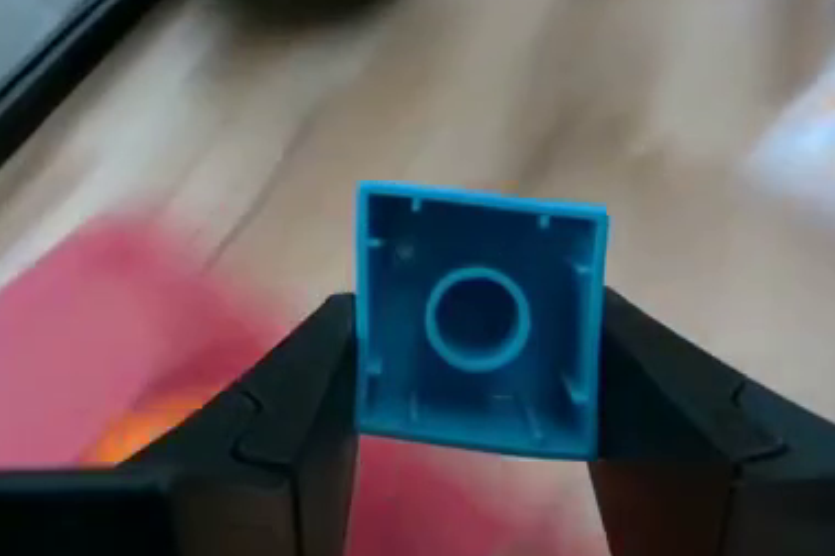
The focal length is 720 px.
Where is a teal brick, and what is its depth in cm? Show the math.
Position in the image: (482, 321)
Edge pixels: (470, 446), (484, 193)
Span in the image = √((484 - 470)² + (446 - 193)²) = 253 px
True span ≈ 3.0 cm
Distance from the camera = focal length × true span / span in the image = 720 × 3.0 / 253 = 8.5 cm
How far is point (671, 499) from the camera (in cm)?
7.1
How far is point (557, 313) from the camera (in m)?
0.088
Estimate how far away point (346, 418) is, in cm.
8.3
